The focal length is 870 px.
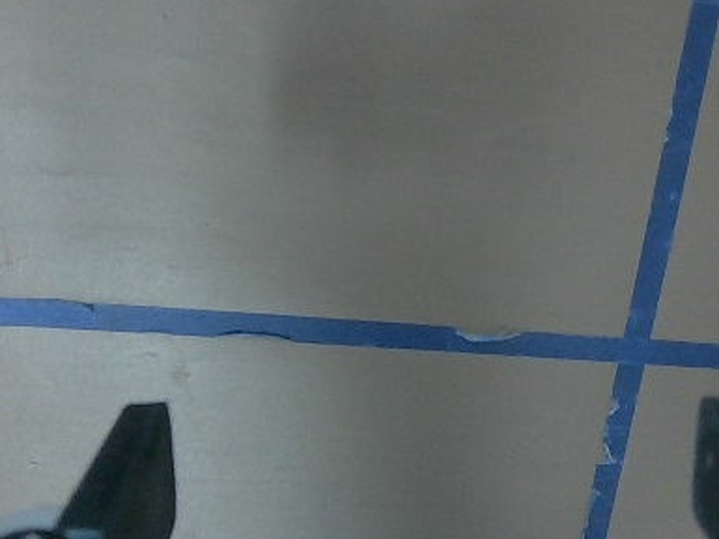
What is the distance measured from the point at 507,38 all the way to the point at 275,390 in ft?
0.459

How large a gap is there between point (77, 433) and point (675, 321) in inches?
8.21

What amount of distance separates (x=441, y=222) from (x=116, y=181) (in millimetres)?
104

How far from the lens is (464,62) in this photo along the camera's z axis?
26.5 centimetres

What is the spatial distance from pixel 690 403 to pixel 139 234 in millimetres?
199

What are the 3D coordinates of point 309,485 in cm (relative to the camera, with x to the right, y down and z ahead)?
(-1.8, 7.7, 31.7)

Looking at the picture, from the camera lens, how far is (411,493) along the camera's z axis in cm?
32.0

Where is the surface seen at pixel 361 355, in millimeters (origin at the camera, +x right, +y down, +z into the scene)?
(1, 29, 299)

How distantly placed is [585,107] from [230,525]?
19.1cm

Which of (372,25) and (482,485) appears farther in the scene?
(482,485)

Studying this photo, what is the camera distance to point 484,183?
0.916ft

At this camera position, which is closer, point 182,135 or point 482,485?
point 182,135

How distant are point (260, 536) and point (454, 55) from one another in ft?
0.605

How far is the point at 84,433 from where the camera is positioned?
1.002 feet

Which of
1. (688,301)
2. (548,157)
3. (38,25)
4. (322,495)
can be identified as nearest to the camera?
(38,25)

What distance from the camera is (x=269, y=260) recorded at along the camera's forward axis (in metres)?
0.286

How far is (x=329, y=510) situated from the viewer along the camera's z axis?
0.321 metres

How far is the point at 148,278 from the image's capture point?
0.286 metres

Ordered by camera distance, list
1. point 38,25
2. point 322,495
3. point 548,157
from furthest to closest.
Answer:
point 322,495 > point 548,157 > point 38,25

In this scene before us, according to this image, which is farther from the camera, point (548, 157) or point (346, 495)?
point (346, 495)

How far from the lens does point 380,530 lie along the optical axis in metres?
0.325

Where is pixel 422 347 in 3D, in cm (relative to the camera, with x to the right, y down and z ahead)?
(2.2, 2.7, 29.9)

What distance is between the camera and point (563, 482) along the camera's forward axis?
321 millimetres
